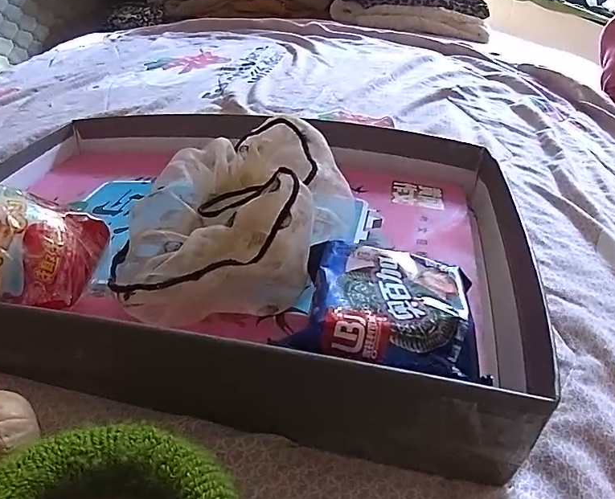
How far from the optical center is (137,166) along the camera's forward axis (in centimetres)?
33.2

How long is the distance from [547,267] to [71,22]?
1.272 m

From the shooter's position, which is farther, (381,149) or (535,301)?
(381,149)

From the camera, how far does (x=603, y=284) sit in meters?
0.238

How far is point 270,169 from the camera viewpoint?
21.6cm

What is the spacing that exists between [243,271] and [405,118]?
326 mm

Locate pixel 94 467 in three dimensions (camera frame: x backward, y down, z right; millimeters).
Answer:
(-105, 53, -53)

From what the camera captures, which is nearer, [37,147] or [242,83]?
[37,147]

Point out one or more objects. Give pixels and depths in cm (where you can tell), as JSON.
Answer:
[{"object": "blue snack pack", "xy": [391, 312], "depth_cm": 15.0}, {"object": "white drawstring bag", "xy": [230, 228], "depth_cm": 18.4}, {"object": "fuzzy green ring", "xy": [93, 453]}]

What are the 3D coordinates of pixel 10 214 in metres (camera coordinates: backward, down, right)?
(-0.156, -0.019, -0.105)

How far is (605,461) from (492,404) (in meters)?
0.064

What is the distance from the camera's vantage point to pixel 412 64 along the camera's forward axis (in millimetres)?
623

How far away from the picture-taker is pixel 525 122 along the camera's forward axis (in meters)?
0.478

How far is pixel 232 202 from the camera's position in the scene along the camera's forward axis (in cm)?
20.5

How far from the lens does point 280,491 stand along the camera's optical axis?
125 millimetres

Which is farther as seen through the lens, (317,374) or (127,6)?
(127,6)

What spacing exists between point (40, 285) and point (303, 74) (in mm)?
460

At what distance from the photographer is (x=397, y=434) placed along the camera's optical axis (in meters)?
0.133
